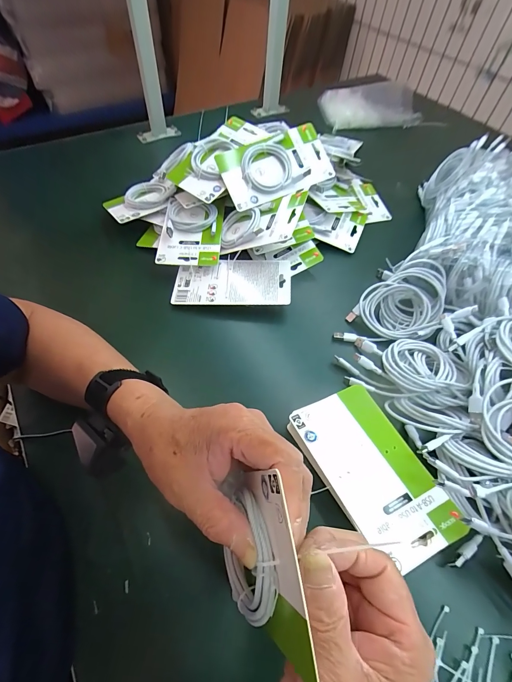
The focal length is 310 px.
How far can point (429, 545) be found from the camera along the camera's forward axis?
277 mm

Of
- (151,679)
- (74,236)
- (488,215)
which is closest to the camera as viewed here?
(151,679)

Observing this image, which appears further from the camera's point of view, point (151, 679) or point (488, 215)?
point (488, 215)

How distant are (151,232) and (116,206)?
0.079 metres

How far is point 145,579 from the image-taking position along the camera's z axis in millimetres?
267

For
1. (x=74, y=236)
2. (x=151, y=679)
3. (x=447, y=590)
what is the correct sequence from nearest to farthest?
(x=151, y=679), (x=447, y=590), (x=74, y=236)

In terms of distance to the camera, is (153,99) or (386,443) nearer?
(386,443)

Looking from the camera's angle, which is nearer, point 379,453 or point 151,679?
point 151,679

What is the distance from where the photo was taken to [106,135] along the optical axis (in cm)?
76.2

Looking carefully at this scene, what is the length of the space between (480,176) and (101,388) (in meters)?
0.579

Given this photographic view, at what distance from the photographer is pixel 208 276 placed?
51.4 cm

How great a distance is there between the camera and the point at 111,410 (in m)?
0.249

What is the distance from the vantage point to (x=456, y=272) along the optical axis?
1.469 ft

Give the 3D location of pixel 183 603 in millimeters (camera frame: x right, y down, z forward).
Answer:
(-70, 254, 262)

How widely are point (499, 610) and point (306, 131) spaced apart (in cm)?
66.9

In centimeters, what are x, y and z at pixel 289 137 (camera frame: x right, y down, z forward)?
(4.9, -31.8, 55.8)

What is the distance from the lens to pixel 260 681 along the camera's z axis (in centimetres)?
22.8

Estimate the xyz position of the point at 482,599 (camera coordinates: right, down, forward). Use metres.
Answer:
(0.212, 0.245, 0.273)

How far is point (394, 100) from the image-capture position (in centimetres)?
84.0

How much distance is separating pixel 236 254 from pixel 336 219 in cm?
20.0

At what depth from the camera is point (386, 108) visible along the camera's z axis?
843 millimetres

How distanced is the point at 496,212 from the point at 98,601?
644mm

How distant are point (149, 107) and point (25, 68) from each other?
5.469 ft
